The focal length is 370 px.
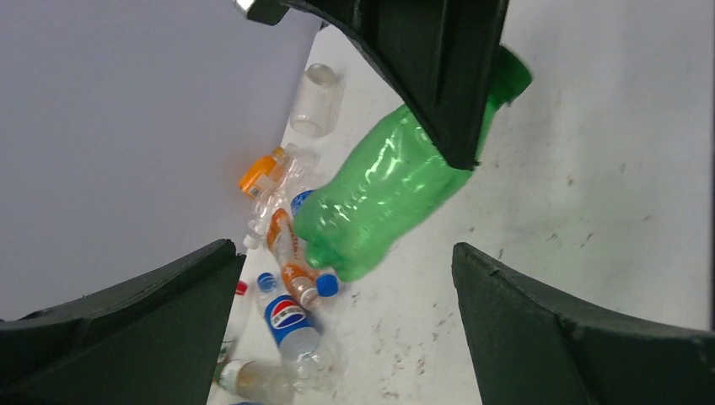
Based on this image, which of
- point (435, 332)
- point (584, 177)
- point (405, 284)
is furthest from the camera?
point (405, 284)

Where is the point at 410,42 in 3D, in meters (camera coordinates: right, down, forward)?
(0.025, -0.075, 0.166)

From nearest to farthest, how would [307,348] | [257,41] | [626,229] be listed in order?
[626,229] < [307,348] < [257,41]

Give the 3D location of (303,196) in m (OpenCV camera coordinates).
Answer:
(-0.082, -0.017, 0.583)

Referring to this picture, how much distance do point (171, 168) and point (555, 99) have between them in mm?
623

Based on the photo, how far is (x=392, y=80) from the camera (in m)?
0.173

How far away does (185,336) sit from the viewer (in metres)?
0.104

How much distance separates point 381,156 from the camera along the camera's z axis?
20.6cm

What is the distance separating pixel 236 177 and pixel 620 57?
652mm

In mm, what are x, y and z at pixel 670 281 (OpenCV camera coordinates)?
(237, 56, 271)

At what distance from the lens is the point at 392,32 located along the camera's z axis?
0.547 ft

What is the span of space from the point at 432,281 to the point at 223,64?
1.995ft

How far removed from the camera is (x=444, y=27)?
0.156 metres

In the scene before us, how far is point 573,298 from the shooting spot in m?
0.087

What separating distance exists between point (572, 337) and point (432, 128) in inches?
5.12

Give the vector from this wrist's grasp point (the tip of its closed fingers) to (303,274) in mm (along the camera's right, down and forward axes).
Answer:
(-69, 80, 375)

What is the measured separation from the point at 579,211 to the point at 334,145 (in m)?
0.426

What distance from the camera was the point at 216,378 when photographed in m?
0.611

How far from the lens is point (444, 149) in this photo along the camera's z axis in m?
0.181

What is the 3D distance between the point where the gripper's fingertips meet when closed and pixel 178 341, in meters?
0.069

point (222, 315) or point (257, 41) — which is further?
point (257, 41)

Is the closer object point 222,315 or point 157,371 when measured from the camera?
point 157,371

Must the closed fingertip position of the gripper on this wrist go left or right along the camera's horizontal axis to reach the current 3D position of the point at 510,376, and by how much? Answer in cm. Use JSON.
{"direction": "right", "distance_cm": 4.4}

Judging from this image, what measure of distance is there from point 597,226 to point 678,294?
74 millimetres

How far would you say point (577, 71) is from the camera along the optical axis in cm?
37.8

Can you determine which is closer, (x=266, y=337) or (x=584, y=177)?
(x=584, y=177)

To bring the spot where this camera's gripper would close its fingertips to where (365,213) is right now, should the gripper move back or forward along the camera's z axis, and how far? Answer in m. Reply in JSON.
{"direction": "forward", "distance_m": 0.066}
